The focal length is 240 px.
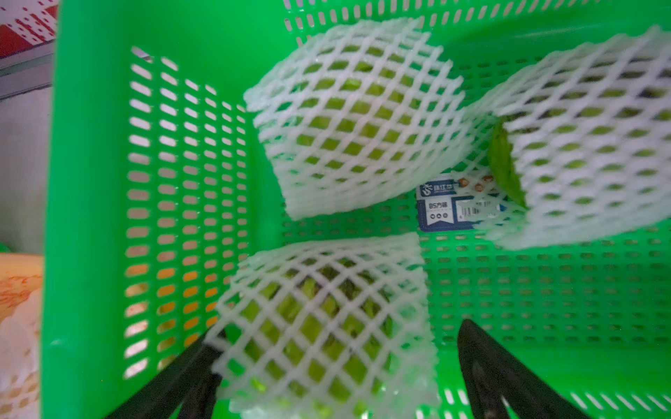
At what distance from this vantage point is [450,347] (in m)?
0.148

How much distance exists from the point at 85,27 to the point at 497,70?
0.217 meters

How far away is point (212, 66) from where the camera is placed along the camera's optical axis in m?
0.137

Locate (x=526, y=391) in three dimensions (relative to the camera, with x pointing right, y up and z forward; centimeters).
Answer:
(5.2, -4.8, 6.4)

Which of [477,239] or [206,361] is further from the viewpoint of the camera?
[477,239]

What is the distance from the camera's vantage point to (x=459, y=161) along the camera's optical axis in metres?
0.145

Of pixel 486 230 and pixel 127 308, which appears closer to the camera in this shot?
pixel 127 308

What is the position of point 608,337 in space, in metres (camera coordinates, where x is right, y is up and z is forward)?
(0.159, -0.072, 0.137)

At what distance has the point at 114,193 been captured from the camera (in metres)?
0.094

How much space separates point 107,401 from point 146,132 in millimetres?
101

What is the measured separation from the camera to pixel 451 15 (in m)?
0.143

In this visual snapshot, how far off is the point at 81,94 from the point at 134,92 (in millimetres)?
17

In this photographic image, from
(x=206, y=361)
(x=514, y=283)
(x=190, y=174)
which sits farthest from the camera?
(x=514, y=283)

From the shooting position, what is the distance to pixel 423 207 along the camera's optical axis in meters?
0.154

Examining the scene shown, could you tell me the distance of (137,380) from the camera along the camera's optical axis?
9.7cm

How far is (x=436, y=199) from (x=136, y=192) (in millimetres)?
160

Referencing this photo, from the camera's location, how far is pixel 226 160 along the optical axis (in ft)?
0.485

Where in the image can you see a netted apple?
(318, 326)
